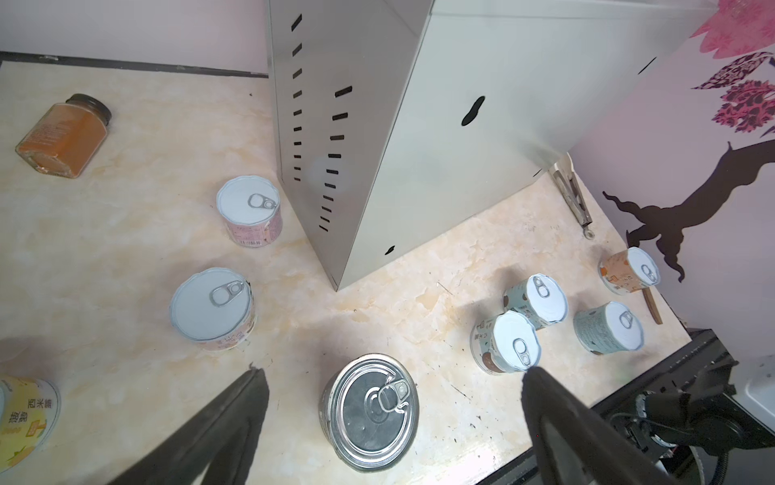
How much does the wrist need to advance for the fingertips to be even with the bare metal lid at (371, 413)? 8.9 centimeters
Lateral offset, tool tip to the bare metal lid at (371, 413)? Left: 1.6 centimeters
